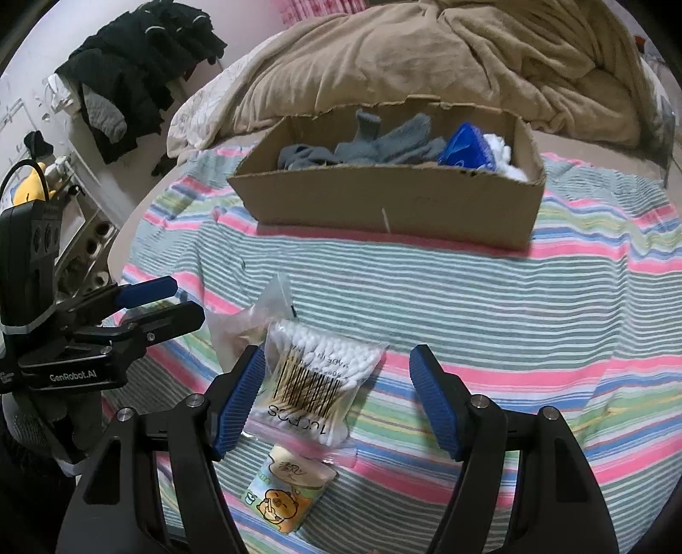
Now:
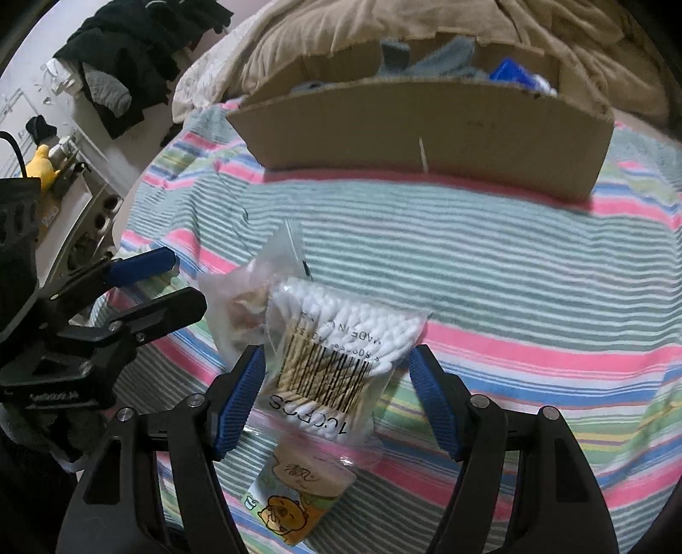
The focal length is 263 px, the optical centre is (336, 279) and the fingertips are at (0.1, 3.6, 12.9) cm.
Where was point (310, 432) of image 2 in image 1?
[298, 434]
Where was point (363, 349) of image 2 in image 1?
[335, 371]
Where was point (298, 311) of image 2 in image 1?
[289, 344]
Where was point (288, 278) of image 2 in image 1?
[281, 320]
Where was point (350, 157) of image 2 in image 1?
[328, 219]
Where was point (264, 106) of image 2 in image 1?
[259, 176]
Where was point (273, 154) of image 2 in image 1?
[265, 213]
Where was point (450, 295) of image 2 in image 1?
[402, 332]
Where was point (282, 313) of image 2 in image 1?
[277, 346]
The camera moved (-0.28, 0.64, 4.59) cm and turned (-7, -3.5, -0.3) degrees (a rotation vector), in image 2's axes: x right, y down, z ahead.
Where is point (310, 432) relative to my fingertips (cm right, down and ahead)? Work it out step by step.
In image 1: (298, 434)
Lens distortion: too large to triangulate
Depth by eye ~ 10.9 cm
Right of the camera ~ -1.3 cm
Down from the camera ~ 7.3 cm
Offset = (right, down, depth) - fingertips = (-1.3, 7.3, 10.9) - (0.1, 3.6, 12.9) = (-1.4, 3.7, -2.0) cm
If I closed now, would that point be between the fingertips? no
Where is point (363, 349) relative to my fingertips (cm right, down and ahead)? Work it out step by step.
In image 1: (335, 371)
Lens distortion: small
With the camera's turn undone = (335, 371) rotated by (7, 3.5, 0.3) degrees = (350, 336)
Parallax in x = 350 - 363 = -13 px
Pixels from centre = 350 - 336 = 14 px
Depth = (focal length * move right - pixels from centre * move ahead) / parallax = (263 * (-0.28) - 14 * 4.59) / (-13) = (-73.64 - 64.26) / (-13) = -137.9 / (-13) = 10.6 cm
Right of the camera = (x - centre x) * depth / focal length = (363 - 336) * 10.6 / 263 = 1.1 cm
Down from the camera = (y - centre y) * depth / focal length = (349 - 279) * 10.6 / 263 = 2.8 cm
Offset = (right, down, depth) - fingertips = (1.1, 2.8, 10.6) - (0.1, 3.6, 12.9) = (1.0, -0.8, -2.3) cm
If I closed now, would that point be between the fingertips? maybe
